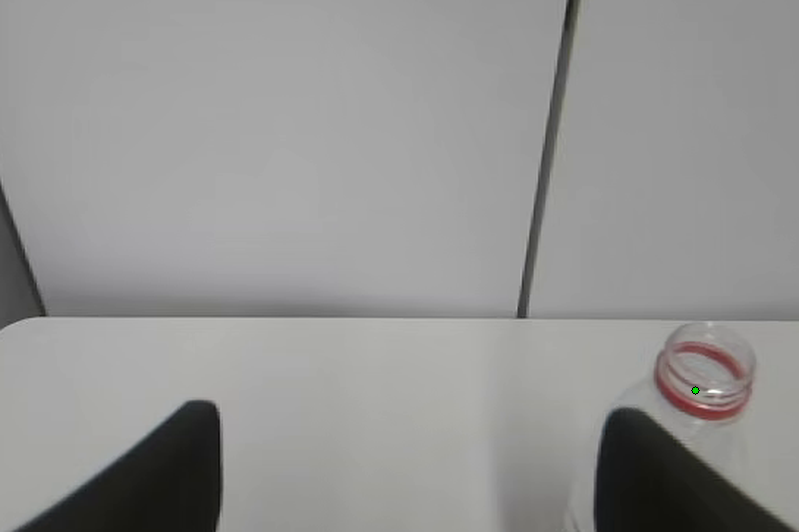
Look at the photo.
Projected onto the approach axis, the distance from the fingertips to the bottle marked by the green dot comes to 10.4 centimeters.
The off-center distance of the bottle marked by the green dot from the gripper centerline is 9.1 centimeters right.
